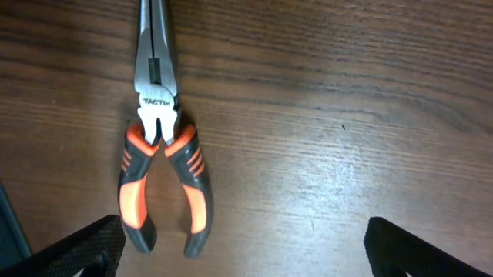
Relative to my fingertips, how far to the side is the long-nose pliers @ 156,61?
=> left by 1.5in
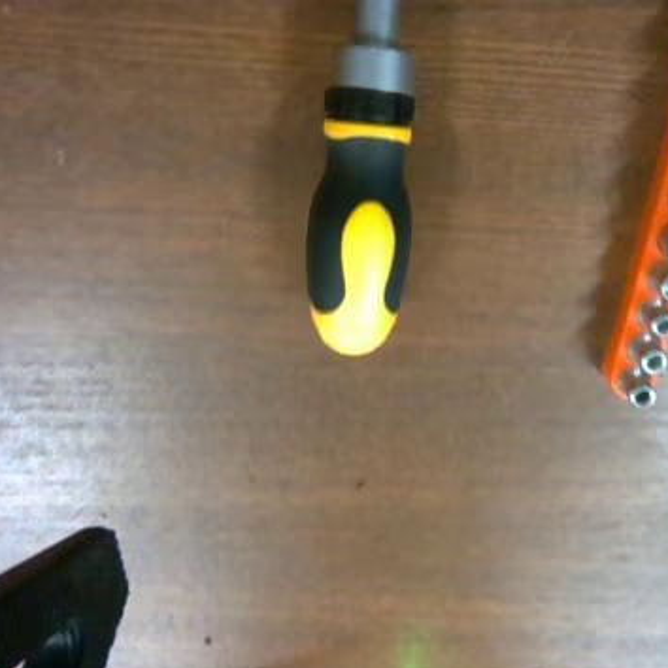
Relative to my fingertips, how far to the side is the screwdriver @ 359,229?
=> left by 0.6in
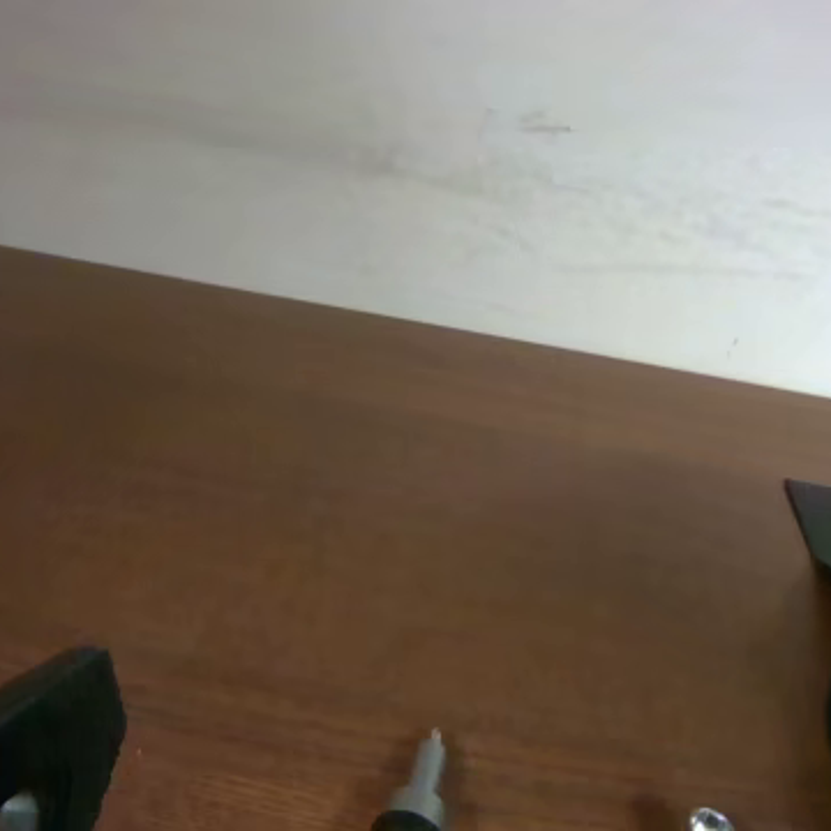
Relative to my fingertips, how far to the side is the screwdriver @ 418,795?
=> left by 0.7in
